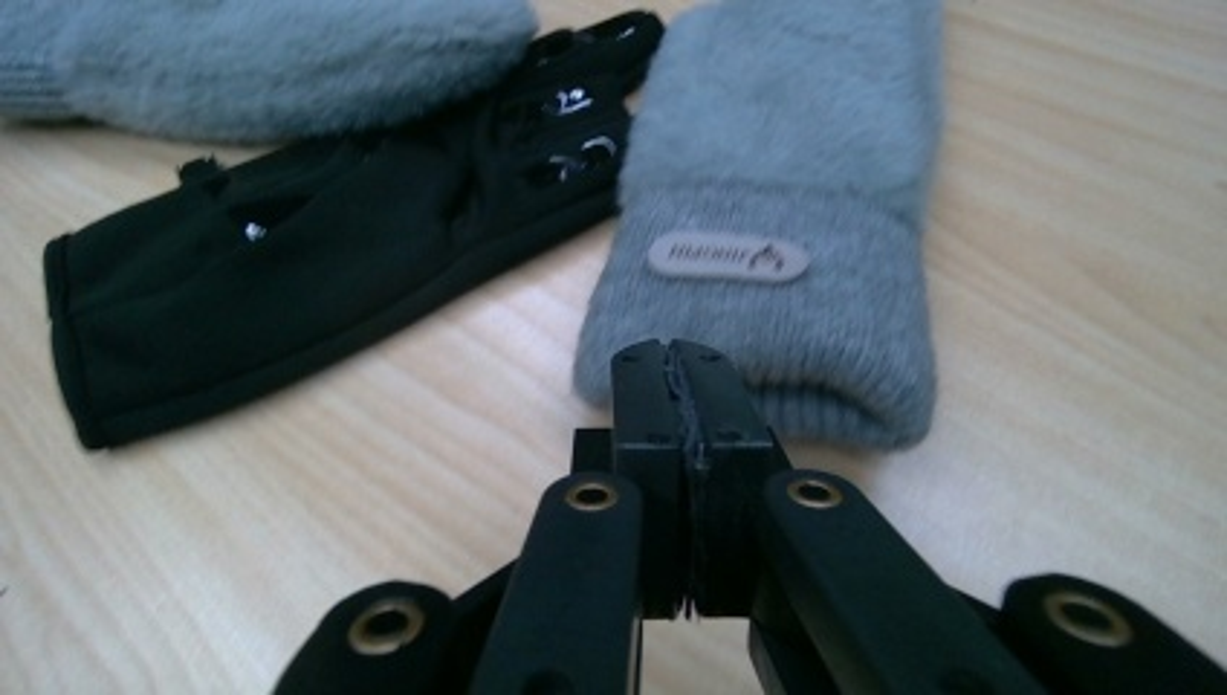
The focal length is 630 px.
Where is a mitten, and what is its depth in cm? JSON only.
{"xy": [765, 267], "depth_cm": 14.8}
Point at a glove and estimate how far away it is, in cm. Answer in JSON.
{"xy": [250, 276], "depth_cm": 18.3}
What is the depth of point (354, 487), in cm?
16.1
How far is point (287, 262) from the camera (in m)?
0.18
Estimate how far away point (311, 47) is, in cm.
20.5
